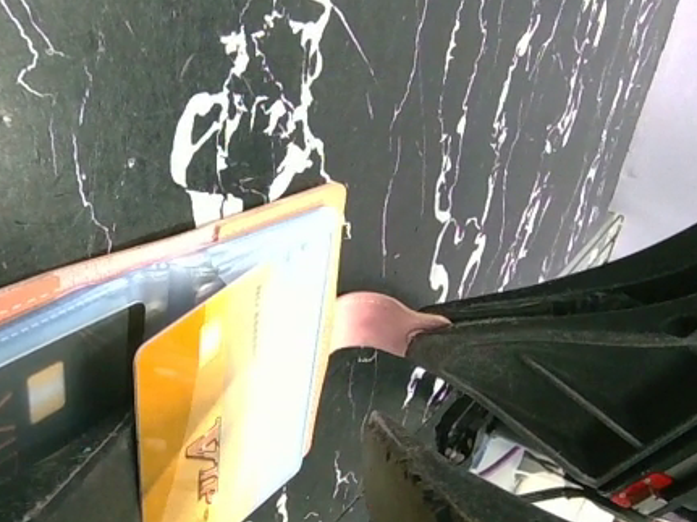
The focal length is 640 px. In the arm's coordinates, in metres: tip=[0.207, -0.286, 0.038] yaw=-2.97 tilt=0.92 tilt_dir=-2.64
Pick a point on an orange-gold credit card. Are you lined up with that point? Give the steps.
Orange-gold credit card: pixel (222, 417)
Spot straight below the gripper: (213, 400)
Error right in the image ≈ 0.004 m
Error up in the image ≈ -0.009 m
Image right, in the arm's axes = (cos(yaw), sin(yaw)) = (cos(-2.97), sin(-2.97)) = (-0.985, -0.171)
Image up, in the arm's axes = (-sin(yaw), cos(yaw)) = (0.171, -0.985)
Move = error right × image right + error up × image up = 0.004 × (-0.985, -0.171) + (-0.009) × (0.171, -0.985) = (-0.005, 0.008) m
New position = tip + move = (0.207, -0.286) + (-0.005, 0.008) = (0.202, -0.278) m
Distance to move = √((-0.005)² + 0.008²) = 0.009 m
Lined up (within 0.02 m)? 0.009 < 0.02, so yes
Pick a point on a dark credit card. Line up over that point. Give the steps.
Dark credit card: pixel (20, 417)
Spot straight below the gripper: (213, 400)
Error right in the image ≈ -0.046 m
Error up in the image ≈ 0.024 m, ignoring height (the point only appears below the landing spot because of the viewpoint)
Image right, in the arm's axes = (cos(yaw), sin(yaw)) = (cos(-2.97), sin(-2.97)) = (-0.985, -0.171)
Image up, in the arm's axes = (-sin(yaw), cos(yaw)) = (0.171, -0.985)
Move = error right × image right + error up × image up = -0.046 × (-0.985, -0.171) + 0.024 × (0.171, -0.985) = (0.049, -0.016) m
New position = tip + move = (0.207, -0.286) + (0.049, -0.016) = (0.256, -0.302) m
Distance to move = √(0.049² + (-0.016)²) = 0.052 m
Already lined up (within 0.02 m)? 0.052 ≥ 0.02, so no
